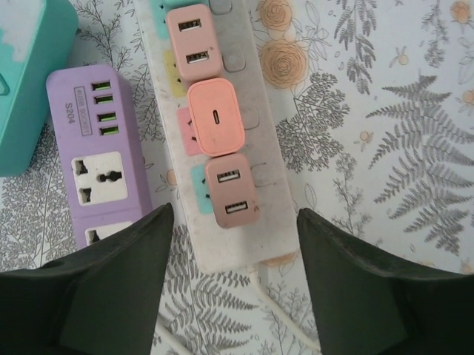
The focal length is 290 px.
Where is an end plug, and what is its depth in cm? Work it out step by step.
Position in the image: (232, 190)
Opposite edges: (224, 156), (240, 225)
Size in pixels = √((240 − 224)² + (225 − 156)²) = 71 px
Actual size ≈ 4.1 cm
Depth = focal length × actual size ÷ size in pixels = 290 × 4.1 ÷ 71 = 16.7 cm
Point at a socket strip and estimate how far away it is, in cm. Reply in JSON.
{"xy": [281, 211], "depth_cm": 21.2}
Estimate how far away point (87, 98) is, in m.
0.20
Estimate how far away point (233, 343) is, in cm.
24.1
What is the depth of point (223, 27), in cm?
20.6
